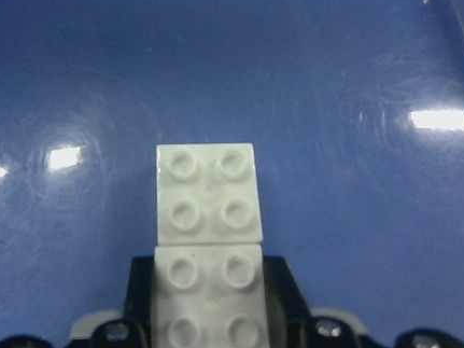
From the image, the width of the white block at 208,205 is estimated at 3.1 centimetres.
Measured from the camera, the white block at 208,205 is 15.5 centimetres away.
